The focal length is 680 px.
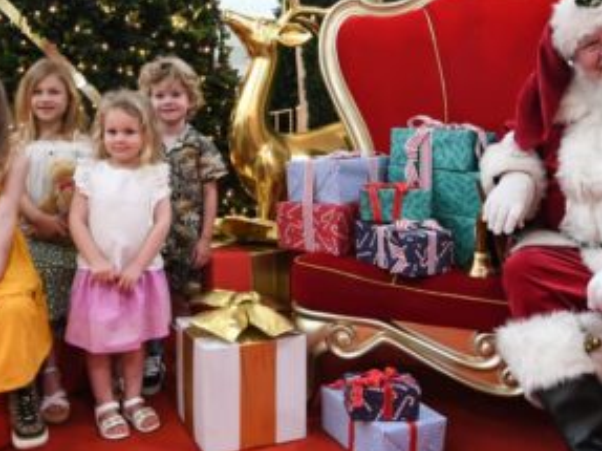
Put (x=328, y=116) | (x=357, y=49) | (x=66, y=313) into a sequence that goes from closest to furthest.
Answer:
1. (x=66, y=313)
2. (x=357, y=49)
3. (x=328, y=116)

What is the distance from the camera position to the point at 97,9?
3447 mm

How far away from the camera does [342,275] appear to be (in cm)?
233

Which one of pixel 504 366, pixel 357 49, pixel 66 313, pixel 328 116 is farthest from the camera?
pixel 328 116

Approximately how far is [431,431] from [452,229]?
689mm

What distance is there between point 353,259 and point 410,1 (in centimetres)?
151

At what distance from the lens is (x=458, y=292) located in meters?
2.16

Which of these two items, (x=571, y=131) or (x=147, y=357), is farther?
(x=147, y=357)

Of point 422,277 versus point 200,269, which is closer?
point 422,277

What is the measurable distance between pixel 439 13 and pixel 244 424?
207cm

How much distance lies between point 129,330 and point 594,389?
55.6 inches

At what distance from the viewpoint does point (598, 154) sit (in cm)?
210

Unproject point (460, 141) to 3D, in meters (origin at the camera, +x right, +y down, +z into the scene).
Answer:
(0.56, -0.30, 2.45)

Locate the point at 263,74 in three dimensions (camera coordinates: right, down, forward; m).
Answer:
(-0.19, -0.73, 3.27)

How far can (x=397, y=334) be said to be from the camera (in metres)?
2.27

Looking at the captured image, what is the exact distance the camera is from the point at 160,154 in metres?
2.47

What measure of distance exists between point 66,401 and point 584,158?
6.32 feet

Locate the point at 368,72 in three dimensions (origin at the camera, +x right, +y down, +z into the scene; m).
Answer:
(0.32, -0.74, 3.29)

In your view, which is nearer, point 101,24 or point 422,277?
point 422,277

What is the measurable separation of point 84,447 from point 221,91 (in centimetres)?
228

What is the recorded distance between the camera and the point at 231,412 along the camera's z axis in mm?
2176

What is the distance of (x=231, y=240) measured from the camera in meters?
3.24

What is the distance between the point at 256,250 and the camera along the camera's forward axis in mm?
3013
